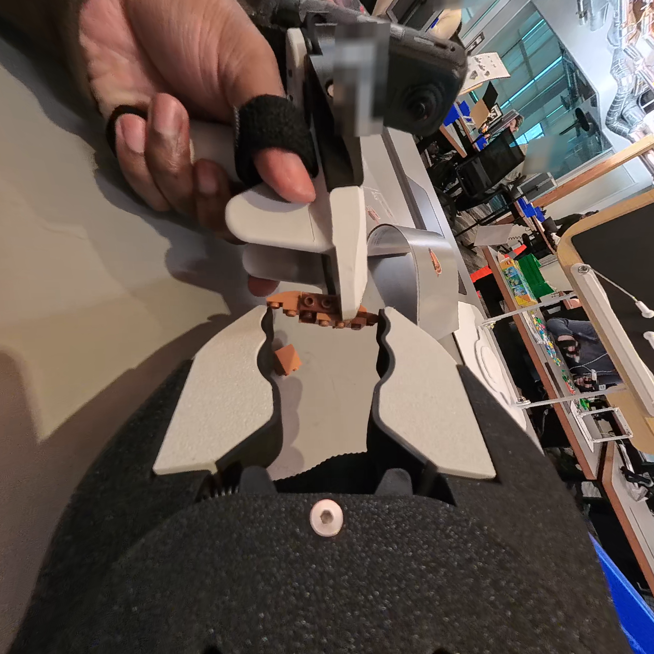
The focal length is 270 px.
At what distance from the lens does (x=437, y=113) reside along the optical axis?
17.1 centimetres

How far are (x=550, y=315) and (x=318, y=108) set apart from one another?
2974 mm

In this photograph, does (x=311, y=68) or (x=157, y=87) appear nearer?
(x=311, y=68)

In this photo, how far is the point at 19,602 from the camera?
0.089m

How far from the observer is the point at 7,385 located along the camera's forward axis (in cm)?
10.4

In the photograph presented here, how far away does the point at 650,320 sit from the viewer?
35.4 cm

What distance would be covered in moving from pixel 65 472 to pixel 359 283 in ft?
0.457

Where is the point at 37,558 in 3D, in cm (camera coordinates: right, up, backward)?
(-9.9, -7.9, -9.4)

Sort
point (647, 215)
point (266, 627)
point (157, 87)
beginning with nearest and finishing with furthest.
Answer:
point (266, 627) → point (157, 87) → point (647, 215)

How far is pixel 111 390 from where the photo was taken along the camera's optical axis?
0.406 feet

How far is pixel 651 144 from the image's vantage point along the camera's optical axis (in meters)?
4.362

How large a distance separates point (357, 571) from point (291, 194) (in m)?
0.118

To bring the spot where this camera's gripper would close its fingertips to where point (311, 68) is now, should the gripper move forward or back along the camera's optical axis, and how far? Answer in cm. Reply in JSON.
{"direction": "back", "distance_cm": 3.3}

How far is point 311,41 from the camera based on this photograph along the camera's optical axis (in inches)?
4.82

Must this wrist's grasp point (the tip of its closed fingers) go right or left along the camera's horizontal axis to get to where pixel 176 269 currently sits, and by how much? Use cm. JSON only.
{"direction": "left", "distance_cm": 9.0}

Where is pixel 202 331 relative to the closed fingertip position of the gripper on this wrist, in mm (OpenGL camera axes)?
(-73, -11, -17)

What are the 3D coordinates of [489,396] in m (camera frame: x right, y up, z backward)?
(0.048, -0.021, -0.081)

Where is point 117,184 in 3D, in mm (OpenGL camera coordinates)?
(-122, 83, -160)

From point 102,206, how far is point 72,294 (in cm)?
5.5

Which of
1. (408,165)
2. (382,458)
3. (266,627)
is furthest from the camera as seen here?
(408,165)

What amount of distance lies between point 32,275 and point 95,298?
0.076 ft

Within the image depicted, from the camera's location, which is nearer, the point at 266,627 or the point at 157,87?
the point at 266,627

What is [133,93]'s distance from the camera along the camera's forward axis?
0.433ft

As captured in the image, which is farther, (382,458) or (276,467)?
(276,467)

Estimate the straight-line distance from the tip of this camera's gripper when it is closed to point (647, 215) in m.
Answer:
0.503

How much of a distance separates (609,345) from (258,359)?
492mm

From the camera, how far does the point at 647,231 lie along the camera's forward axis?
0.365m
